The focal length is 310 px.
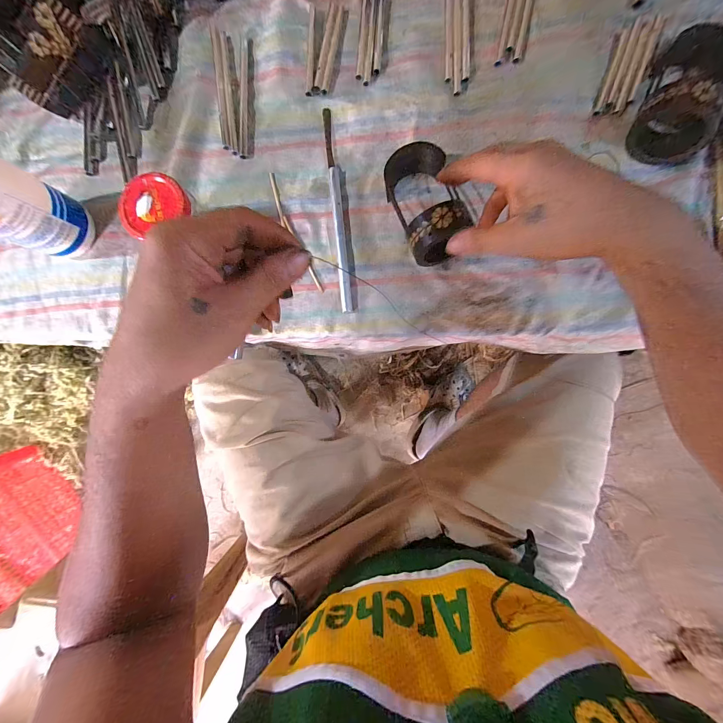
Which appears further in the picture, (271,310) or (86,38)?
(86,38)

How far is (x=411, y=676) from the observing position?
19.7 centimetres

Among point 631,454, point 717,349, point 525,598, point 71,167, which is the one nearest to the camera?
point 717,349

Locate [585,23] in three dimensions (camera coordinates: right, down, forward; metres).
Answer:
(0.245, -0.370, 0.339)

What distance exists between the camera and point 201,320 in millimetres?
169

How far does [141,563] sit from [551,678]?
0.276 meters

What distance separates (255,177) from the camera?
1.232ft

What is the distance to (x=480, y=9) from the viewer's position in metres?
0.349

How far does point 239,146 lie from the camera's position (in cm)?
37.4

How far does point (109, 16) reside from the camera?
0.346m

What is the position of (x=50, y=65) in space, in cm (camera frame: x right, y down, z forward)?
(-33.5, -31.8, 33.4)

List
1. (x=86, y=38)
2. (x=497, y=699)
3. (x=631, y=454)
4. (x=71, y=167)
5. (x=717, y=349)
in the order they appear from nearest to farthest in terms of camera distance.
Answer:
(x=497, y=699)
(x=717, y=349)
(x=86, y=38)
(x=71, y=167)
(x=631, y=454)

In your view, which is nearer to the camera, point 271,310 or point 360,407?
point 271,310

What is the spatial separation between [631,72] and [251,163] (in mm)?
433

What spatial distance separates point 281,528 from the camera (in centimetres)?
39.6

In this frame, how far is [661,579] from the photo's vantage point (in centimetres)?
80.6

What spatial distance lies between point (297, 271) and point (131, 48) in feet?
1.350

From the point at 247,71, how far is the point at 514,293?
41.1 centimetres

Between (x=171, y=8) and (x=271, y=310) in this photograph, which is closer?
(x=271, y=310)

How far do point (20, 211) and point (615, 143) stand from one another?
618 millimetres

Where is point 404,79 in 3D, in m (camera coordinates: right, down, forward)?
(0.049, -0.326, 0.359)

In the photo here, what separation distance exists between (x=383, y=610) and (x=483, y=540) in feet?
0.565

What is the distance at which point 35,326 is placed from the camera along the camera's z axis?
0.388 metres
